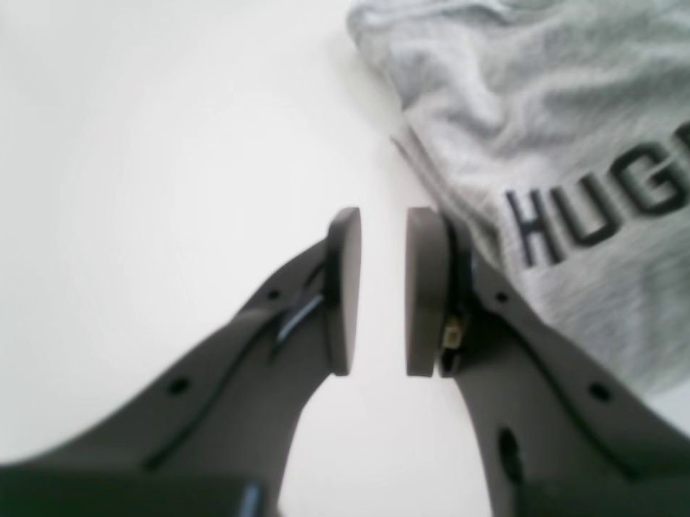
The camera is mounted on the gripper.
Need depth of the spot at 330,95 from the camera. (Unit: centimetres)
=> Somewhere near 27.0 cm.
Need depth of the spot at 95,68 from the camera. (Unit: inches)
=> It's 13.6 in away.
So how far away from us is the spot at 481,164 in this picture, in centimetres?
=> Roughly 20.6 cm.
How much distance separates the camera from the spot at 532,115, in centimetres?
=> It's roughly 20.0 cm from the lens.
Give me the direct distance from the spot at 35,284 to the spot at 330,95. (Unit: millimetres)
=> About 233 mm apart.
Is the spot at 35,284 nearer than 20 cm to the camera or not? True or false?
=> false
